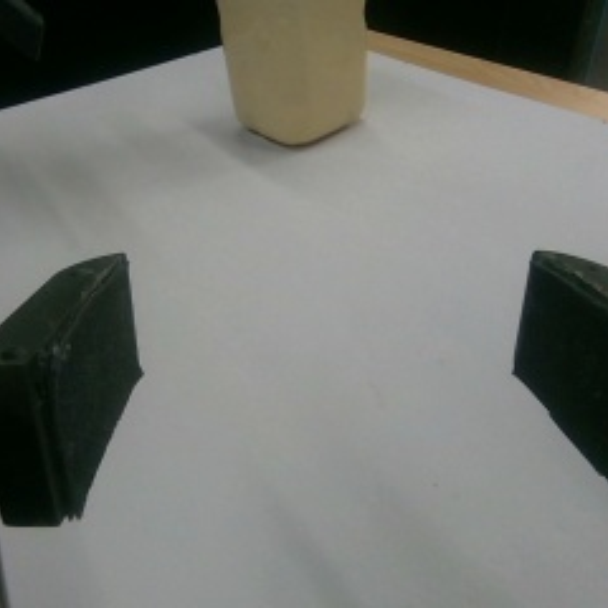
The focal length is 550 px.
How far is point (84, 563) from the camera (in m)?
0.182
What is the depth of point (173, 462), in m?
0.210
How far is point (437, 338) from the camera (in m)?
0.247
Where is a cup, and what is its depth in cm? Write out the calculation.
Pixel: (297, 67)
Edge pixels: (229, 73), (366, 73)
Size in pixels = 366 - 229 = 137 px
Actual size ≈ 9.9 cm
Depth = focal length · actual size / size in pixels = 550 · 9.9 / 137 = 39.7 cm
